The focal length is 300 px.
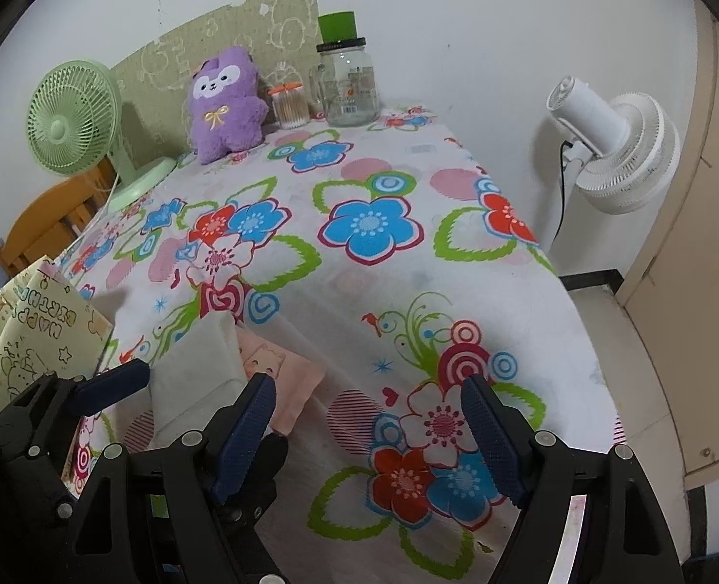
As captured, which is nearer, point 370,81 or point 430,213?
point 430,213

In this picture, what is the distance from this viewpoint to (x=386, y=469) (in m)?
0.117

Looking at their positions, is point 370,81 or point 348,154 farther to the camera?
point 370,81

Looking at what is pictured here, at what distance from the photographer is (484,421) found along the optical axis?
3.44 inches

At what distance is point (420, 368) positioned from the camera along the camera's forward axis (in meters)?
0.148

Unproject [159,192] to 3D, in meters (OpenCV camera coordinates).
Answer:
(-0.334, -0.168, 0.396)

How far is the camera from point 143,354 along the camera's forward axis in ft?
0.593

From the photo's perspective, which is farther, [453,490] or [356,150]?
[356,150]

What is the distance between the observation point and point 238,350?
5.81 inches

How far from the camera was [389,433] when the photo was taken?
0.128m

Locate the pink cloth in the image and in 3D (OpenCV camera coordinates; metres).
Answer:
[283,370], at (-0.040, 0.040, 0.147)

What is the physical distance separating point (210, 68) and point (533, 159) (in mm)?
719

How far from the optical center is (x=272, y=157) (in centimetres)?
37.1

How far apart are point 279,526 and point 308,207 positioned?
9.59 inches

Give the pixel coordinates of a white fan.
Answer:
(607, 152)

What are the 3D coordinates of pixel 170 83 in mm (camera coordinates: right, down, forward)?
(-388, -426, 401)

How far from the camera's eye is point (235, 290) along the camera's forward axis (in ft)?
0.671

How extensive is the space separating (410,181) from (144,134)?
0.621m

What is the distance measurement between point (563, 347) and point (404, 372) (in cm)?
9.5
